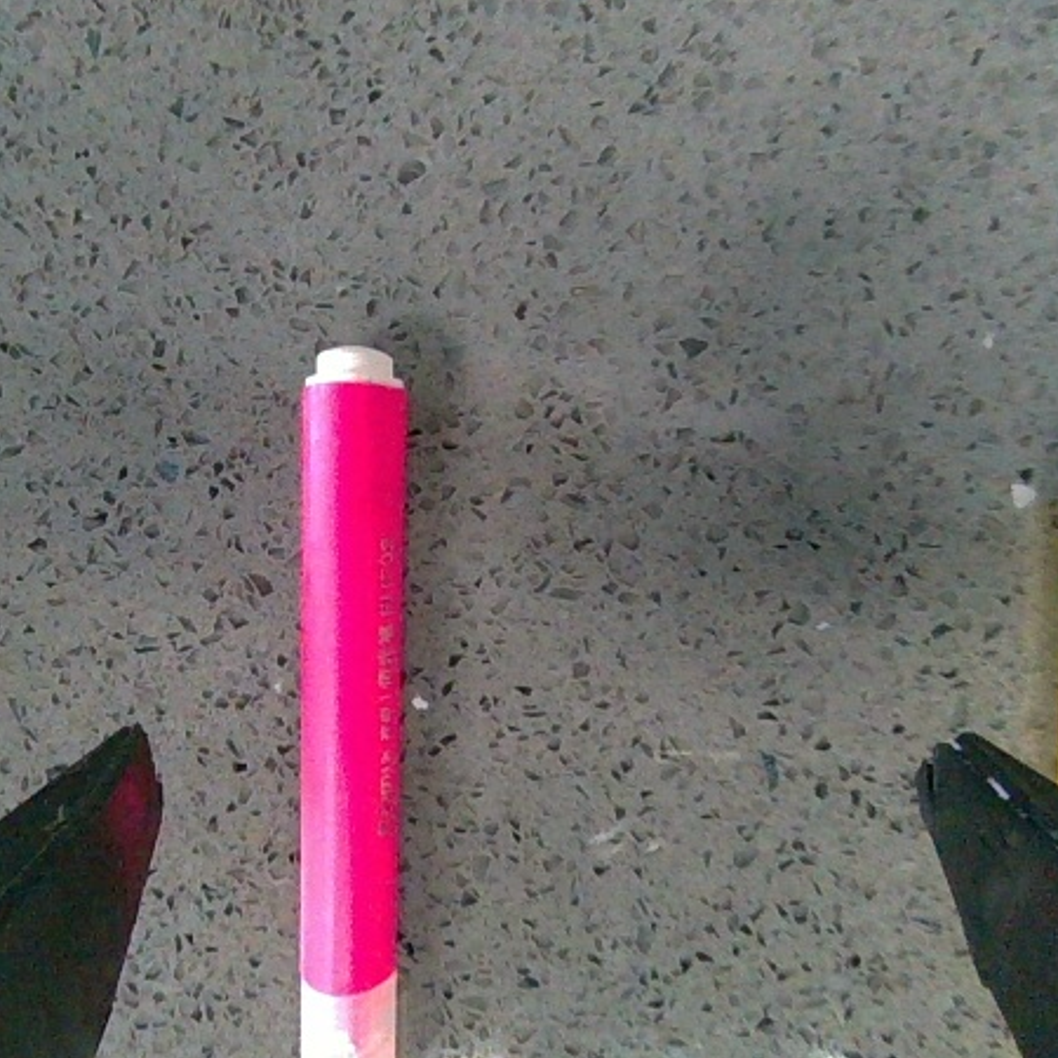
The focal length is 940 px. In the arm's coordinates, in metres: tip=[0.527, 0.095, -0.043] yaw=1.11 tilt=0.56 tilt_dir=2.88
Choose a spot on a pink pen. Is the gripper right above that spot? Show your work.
Pink pen: at (356, 396)
Spot straight below the gripper: (534, 697)
Offset right in the image ~ -0.026 m
Offset up in the image ~ 0.045 m
Image right, in the arm's axes = (cos(yaw), sin(yaw)) = (cos(1.11), sin(1.11)) = (0.445, 0.896)
Image up, in the arm's axes = (-sin(yaw), cos(yaw)) = (-0.896, 0.445)
Move = offset right * image right + offset up * image up = -0.026 * (0.445, 0.896) + 0.045 * (-0.896, 0.445) = (-0.052, -0.003) m
Target = tip + move = (0.527, 0.095) + (-0.052, -0.003) = (0.475, 0.092) m
Length of the move = sqrt((-0.052)**2 + (-0.003)**2) = 0.052 m
Lined up (within 0.02 m)? 0.052 >= 0.02, so no
